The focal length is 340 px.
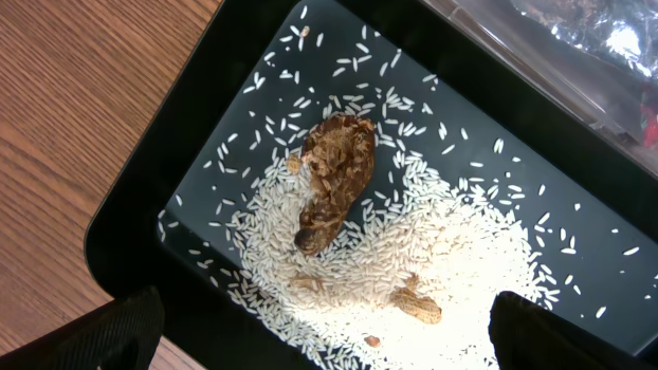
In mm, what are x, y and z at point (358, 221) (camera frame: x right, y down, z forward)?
(15, 19, 180)

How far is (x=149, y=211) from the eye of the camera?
0.19 m

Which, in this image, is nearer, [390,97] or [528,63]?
[528,63]

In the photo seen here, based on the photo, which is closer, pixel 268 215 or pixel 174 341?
pixel 174 341

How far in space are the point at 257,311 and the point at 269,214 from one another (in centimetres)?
5.9

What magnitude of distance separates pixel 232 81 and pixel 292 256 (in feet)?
0.32

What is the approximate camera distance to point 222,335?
18.0cm

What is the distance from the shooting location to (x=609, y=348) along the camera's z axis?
6.3 centimetres

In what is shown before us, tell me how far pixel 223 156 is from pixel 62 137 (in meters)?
0.10

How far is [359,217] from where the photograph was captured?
0.590ft

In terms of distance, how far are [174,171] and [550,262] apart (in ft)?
0.65

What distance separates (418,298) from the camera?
7.11 inches

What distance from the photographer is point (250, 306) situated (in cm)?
19.8

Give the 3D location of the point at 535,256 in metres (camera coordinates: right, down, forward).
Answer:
(0.104, 0.036, 0.172)

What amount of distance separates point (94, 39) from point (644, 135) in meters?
0.27

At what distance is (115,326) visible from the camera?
0.244ft

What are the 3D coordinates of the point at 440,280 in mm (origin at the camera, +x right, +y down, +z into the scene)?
(58, 50, 178)

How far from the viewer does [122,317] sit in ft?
0.25

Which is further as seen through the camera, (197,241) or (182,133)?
(197,241)

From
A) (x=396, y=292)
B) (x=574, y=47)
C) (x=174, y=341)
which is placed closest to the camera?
(x=574, y=47)

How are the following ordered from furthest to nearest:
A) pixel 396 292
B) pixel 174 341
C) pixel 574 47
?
pixel 396 292
pixel 174 341
pixel 574 47

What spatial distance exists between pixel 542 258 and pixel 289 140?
0.465 ft

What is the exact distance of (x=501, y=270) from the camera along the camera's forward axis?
0.575ft
